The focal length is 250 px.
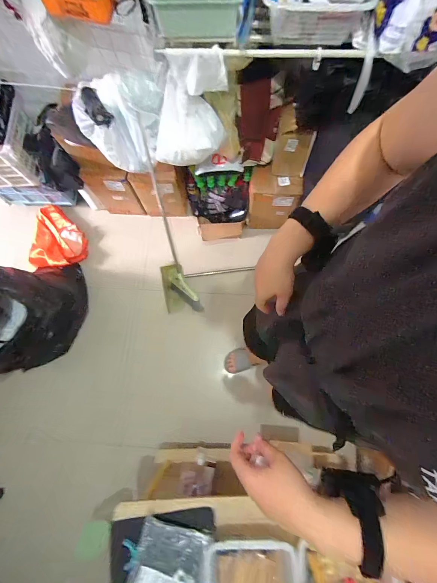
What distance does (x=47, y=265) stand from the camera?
153.6 centimetres

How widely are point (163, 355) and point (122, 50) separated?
1.304 metres

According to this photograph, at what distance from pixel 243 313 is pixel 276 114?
94.6cm

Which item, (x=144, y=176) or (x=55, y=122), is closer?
(x=55, y=122)

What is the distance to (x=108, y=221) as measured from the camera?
67.07 inches

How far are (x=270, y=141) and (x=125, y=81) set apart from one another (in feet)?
2.062

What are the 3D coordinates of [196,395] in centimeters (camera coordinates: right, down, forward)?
(-12.0, 55.9, 136.0)

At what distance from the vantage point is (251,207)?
1393mm

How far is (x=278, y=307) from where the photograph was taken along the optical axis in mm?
439

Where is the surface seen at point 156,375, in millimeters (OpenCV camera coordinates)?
(-336, 452, 1369)

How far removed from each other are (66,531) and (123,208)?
193.3 centimetres

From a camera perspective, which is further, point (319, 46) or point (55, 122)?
point (55, 122)

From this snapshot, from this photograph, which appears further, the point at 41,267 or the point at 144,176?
the point at 41,267

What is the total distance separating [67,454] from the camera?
1530 mm

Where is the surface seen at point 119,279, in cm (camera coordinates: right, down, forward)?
(-65.2, -8.1, 167.1)

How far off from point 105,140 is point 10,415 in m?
1.525

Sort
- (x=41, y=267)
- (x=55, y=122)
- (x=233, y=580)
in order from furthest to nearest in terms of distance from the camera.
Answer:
(x=41, y=267), (x=55, y=122), (x=233, y=580)

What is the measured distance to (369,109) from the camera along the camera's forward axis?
2.699 ft

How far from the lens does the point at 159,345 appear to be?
54.25 inches

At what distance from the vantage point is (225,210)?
1.467 metres

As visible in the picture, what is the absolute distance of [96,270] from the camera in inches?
63.31

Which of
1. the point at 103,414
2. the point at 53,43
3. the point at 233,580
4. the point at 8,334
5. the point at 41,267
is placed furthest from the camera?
the point at 41,267

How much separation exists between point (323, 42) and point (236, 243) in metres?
1.033
